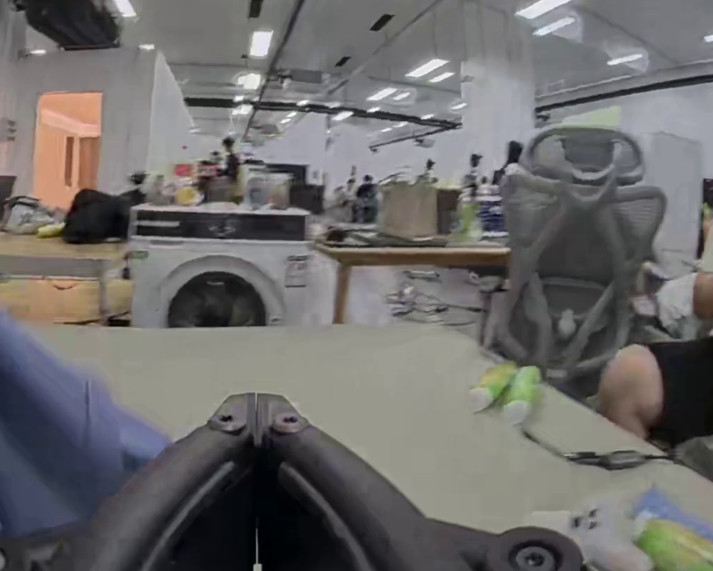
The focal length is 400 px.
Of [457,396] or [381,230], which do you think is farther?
[381,230]

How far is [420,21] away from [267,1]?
3.16 meters

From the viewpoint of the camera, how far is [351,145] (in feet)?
25.47

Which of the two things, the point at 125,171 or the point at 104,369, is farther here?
the point at 125,171

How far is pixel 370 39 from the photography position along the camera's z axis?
26.617ft

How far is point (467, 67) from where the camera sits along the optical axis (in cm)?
615.4

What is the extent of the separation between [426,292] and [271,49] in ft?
19.19

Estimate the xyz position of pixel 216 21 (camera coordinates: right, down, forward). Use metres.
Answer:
(-2.657, -5.429, 6.602)

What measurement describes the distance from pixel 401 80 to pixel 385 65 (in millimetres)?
682

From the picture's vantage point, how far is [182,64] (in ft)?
21.77

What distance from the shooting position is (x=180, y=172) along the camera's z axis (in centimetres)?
147.1

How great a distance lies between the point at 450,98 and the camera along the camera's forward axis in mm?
7839

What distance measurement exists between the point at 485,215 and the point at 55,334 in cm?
171.7

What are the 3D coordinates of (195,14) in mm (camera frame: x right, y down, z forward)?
(-3058, -5538, 6366)

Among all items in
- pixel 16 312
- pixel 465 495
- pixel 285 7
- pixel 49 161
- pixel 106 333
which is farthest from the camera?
pixel 285 7

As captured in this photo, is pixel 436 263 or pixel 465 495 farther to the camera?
pixel 436 263

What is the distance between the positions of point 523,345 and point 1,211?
6.393 ft

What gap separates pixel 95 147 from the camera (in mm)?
4916

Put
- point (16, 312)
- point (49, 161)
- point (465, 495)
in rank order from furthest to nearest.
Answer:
point (49, 161), point (16, 312), point (465, 495)

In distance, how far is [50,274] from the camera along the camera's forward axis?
1059mm

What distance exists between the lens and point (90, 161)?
5.03 m

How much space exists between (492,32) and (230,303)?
263.08 inches

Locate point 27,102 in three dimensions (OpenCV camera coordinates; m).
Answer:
(-4.907, -2.704, 4.136)
